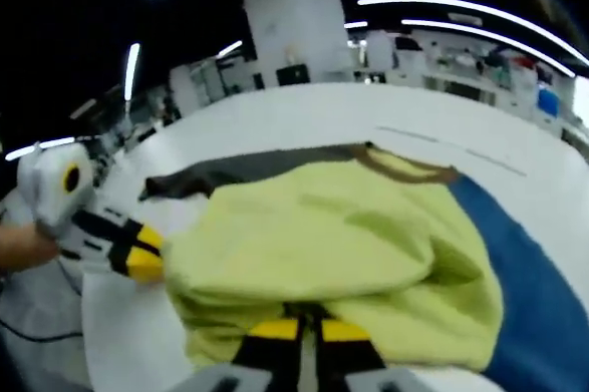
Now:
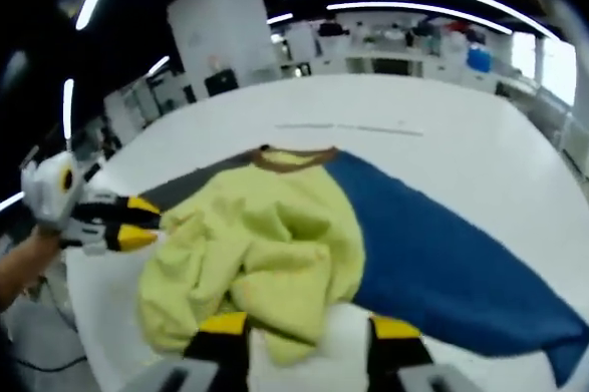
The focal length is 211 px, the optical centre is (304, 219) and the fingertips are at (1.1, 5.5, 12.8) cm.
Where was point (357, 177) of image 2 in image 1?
[483, 210]
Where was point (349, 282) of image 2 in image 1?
[482, 345]
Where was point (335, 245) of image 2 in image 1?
[467, 290]
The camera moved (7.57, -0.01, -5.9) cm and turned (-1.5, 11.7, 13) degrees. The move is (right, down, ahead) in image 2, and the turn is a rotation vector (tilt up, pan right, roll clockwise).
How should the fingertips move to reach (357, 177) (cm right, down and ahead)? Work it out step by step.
In image 1: (483, 210)
Lens distortion: too large to triangulate
Estimated depth ≈ 24.9 cm
Right of the camera ≈ 6.5 cm
Down from the camera ≈ -5.1 cm
Offset = (right, down, depth) − fingertips = (6.5, -5.1, 24.9) − (1.1, 5.5, 12.8) = (5.4, -10.6, 12.1) cm
Would the fingertips close on that exact spot? no
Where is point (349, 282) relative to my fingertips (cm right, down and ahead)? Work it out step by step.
In image 1: (482, 345)
Lens distortion: too large to triangulate
Estimated depth ≈ 15.7 cm
Right of the camera ≈ 3.5 cm
Down from the camera ≈ 4.9 cm
Offset = (right, down, depth) − fingertips = (3.5, 4.9, 15.7) − (1.1, 5.5, 12.8) = (2.4, -0.6, 2.9) cm
Would the fingertips close on that exact spot? no
